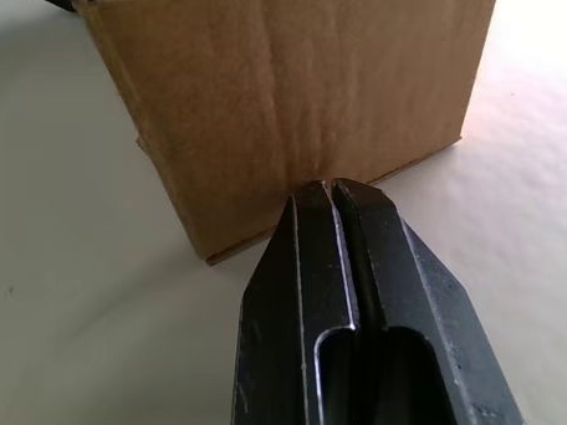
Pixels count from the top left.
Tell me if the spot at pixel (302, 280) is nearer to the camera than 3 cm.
no
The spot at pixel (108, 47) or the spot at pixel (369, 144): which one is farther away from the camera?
The spot at pixel (369, 144) is farther.
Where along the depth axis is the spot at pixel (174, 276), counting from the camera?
The depth is 10.3 cm.
